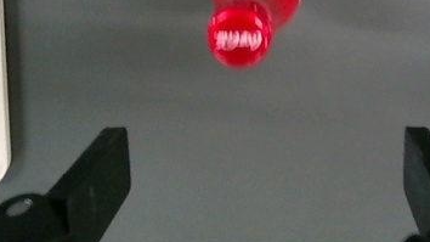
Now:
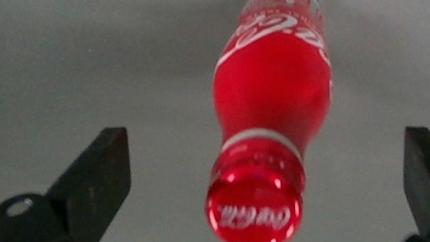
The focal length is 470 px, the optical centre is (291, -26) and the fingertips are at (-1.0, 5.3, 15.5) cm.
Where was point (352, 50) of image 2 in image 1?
out of view
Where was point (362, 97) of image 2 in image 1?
[337, 23]
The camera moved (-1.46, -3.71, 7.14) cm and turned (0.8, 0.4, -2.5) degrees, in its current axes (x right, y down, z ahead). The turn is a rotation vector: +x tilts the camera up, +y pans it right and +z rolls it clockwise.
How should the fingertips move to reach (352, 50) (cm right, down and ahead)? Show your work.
In image 1: out of view, so can't triangulate
Depth by eye ~ 31.7 cm
Right of the camera = (x - centre x) * depth / focal length = (352 - 291) * 31.7 / 470 = 4.1 cm
Down from the camera = (y - centre y) * depth / focal length = (50 - (-26)) * 31.7 / 470 = 5.1 cm
From the fingertips = (right, down, depth) - fingertips = (4.1, 5.1, 31.7) - (-1.0, 5.3, 15.5) = (5.1, -0.2, 16.2) cm
Would the fingertips close on that exact spot? no
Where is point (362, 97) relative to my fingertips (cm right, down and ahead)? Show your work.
In image 1: (337, 23)
Lens distortion: small
Without the rotation = (337, 23) rotated by (-0.8, -0.4, 2.5) degrees = (331, 31)
Parallax in y = 31 - 97 = -66 px
Pixels from centre = 31 - (-26) = 57 px
Depth = (focal length * move down - pixels from centre * move ahead) / parallax = (470 * (-3.71) - 57 * 7.14) / (-66) = (-1743.7 - 406.98) / (-66) = -2150.68 / (-66) = 32.6 cm
Right of the camera = (x - centre x) * depth / focal length = (362 - 291) * 32.6 / 470 = 4.9 cm
Down from the camera = (y - centre y) * depth / focal length = (97 - (-26)) * 32.6 / 470 = 8.5 cm
From the fingertips = (right, down, depth) - fingertips = (4.9, 8.5, 32.6) - (-1.0, 5.3, 15.5) = (5.9, 3.2, 17.1) cm
Would the fingertips close on that exact spot? no
